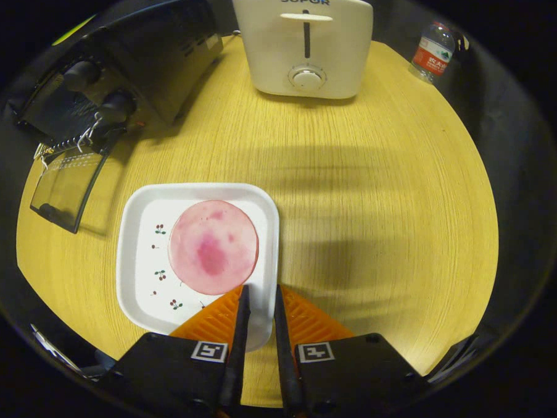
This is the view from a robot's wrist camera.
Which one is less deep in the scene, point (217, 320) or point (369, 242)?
Point (217, 320).

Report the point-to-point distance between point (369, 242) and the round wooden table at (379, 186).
5.9 cm.

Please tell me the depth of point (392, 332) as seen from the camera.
11.0 cm.

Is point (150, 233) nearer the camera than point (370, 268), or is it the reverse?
Point (370, 268).

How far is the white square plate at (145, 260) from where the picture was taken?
14.9 cm.

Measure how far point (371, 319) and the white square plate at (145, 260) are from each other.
20.4 cm.

